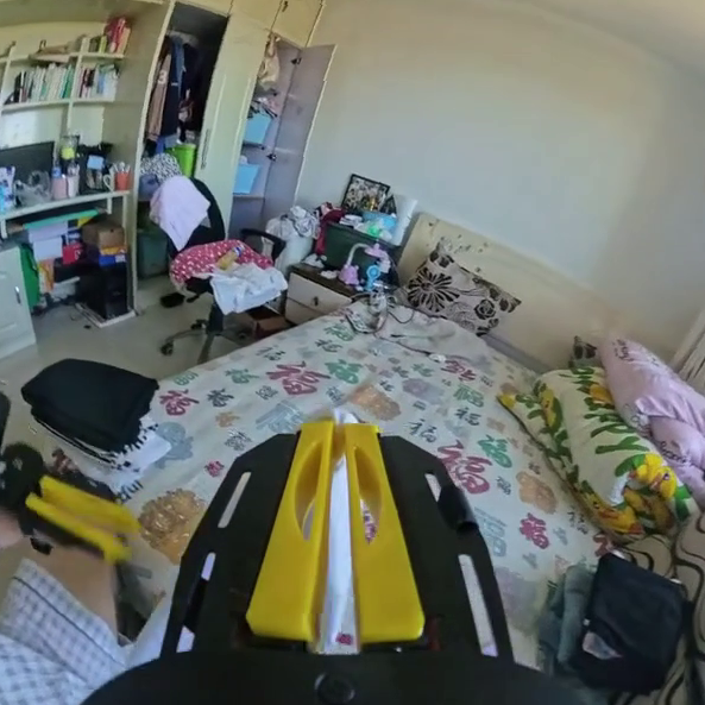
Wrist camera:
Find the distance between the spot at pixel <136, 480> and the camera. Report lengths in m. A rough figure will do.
0.7
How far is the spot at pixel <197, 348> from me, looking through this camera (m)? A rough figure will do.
2.3
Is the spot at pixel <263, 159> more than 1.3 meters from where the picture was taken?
yes
